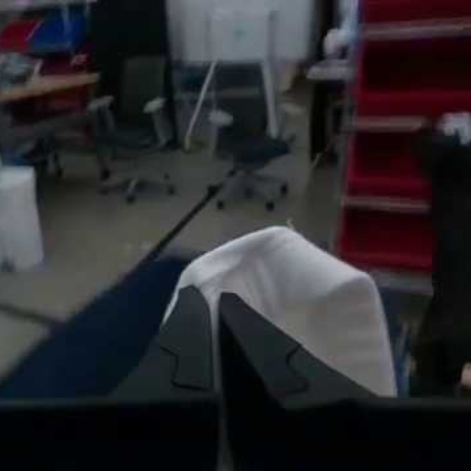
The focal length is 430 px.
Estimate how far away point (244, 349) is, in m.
0.077
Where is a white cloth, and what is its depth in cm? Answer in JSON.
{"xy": [313, 295], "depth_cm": 11.4}
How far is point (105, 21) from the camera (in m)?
3.336
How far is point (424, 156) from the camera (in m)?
0.521
